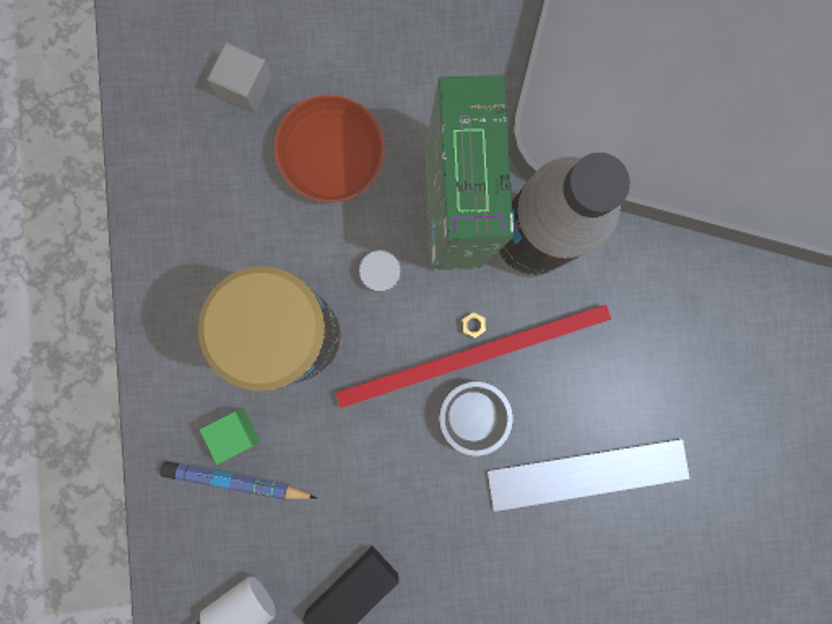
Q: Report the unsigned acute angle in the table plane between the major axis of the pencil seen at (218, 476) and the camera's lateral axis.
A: 11°
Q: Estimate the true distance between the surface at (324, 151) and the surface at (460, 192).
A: 6.1 inches
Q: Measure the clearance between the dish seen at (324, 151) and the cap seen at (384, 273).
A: 1.6 inches
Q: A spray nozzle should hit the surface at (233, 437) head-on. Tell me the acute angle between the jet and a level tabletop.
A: 90°
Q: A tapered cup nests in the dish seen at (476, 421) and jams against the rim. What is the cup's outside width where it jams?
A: 1.7 inches
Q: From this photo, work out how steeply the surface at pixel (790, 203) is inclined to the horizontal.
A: 0°
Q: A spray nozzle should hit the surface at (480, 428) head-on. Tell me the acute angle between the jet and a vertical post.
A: 1°
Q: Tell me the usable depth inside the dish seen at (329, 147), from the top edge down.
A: 0.7 inches
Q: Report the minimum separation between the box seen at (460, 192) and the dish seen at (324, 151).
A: 1.2 inches
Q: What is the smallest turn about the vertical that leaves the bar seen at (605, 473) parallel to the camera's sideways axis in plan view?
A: 9°
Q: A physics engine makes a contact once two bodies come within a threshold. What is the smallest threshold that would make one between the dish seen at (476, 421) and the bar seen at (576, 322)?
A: 0.4 inches
